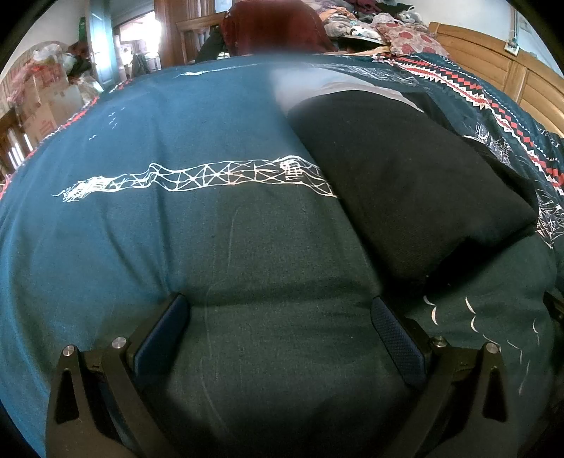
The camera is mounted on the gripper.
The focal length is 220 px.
Q: Depth check: which is nearer the camera, the point at 118,179 or the point at 190,365?
[1] the point at 118,179
[2] the point at 190,365
A: [2] the point at 190,365
Q: Depth check: which is nearer the camera, the point at 306,246 or the point at 330,384?
[1] the point at 330,384
[2] the point at 306,246
A: [1] the point at 330,384
Q: Depth check: which is nearer the camera, the point at 453,338 or the point at 238,184?
[1] the point at 453,338
[2] the point at 238,184
A: [1] the point at 453,338
